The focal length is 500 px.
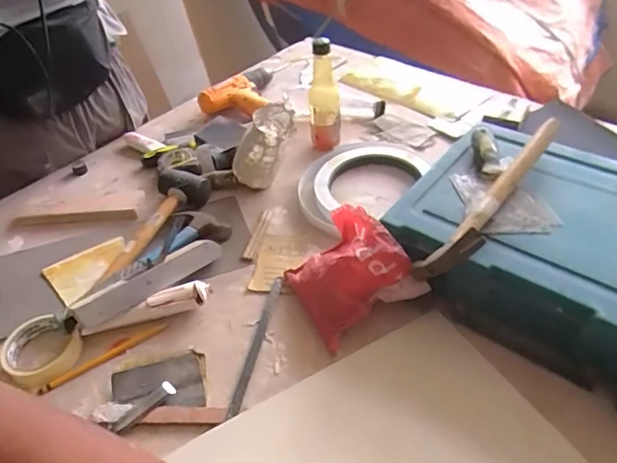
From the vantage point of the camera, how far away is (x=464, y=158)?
71.8 cm

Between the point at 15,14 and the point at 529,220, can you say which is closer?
the point at 529,220

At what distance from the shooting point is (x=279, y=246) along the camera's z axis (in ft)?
2.508

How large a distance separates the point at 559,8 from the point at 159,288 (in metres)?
1.787

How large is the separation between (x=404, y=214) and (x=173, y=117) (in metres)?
0.637

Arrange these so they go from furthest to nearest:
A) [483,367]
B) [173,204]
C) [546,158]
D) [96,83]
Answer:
[96,83], [173,204], [546,158], [483,367]

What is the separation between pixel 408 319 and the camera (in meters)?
0.637

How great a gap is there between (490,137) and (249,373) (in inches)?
18.01

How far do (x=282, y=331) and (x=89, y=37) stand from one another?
0.634m

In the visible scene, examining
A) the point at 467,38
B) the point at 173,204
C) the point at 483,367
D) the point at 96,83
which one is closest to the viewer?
the point at 483,367

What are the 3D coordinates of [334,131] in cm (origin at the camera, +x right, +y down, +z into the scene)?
(4.8, -18.0, 90.1)

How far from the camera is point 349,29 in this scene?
1796 millimetres

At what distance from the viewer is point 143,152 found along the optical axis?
3.184 feet

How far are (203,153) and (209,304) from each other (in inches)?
13.46

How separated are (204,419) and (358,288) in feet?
0.779

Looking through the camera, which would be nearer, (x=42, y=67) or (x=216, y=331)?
(x=216, y=331)

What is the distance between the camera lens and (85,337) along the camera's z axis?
0.645 m

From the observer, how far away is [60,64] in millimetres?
856

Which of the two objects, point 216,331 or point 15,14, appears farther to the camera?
point 15,14

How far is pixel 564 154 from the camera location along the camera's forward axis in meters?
0.683

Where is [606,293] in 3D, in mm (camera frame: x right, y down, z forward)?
(316, 66, 527)

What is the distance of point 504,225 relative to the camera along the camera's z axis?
1.998 feet

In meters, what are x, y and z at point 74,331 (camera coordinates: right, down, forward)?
(-0.301, 0.129, 0.640)
